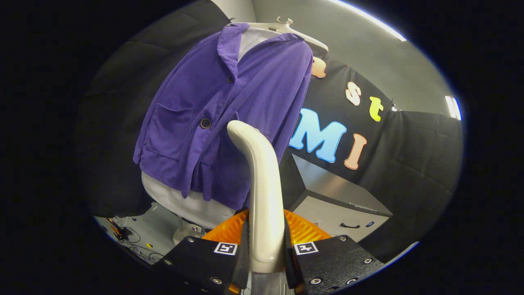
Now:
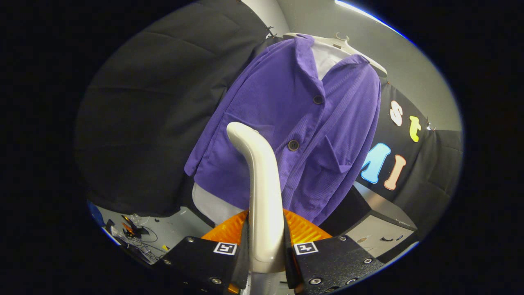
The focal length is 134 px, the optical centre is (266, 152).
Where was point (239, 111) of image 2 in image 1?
[167, 100]
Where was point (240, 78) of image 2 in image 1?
[171, 71]
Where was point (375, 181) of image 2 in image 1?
[332, 160]
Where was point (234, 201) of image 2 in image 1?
[169, 183]
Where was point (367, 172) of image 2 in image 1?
[322, 151]
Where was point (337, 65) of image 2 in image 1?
[259, 44]
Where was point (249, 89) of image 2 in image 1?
[176, 79]
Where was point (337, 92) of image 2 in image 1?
[254, 69]
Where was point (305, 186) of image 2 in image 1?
[224, 162]
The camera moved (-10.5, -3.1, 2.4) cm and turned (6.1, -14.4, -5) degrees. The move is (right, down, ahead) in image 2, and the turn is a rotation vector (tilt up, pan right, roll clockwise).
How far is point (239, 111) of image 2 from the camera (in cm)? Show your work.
In image 1: (167, 100)
Lens distortion: too large to triangulate
Depth by eye ≈ 28.7 cm
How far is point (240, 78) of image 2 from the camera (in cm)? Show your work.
In image 1: (171, 71)
Lens distortion: too large to triangulate
Depth by eye ≈ 29.2 cm
